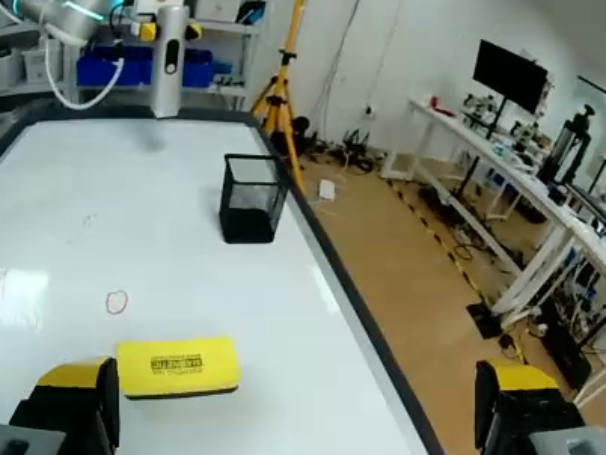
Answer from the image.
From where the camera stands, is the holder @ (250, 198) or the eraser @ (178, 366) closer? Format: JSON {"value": "eraser"}
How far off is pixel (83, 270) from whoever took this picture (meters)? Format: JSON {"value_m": 0.309}
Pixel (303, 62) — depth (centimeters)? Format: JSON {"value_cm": 237.6}
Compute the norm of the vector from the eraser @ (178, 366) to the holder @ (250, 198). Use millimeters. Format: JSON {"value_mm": 216}
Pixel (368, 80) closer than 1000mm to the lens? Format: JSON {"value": false}
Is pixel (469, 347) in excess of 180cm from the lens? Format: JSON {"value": false}
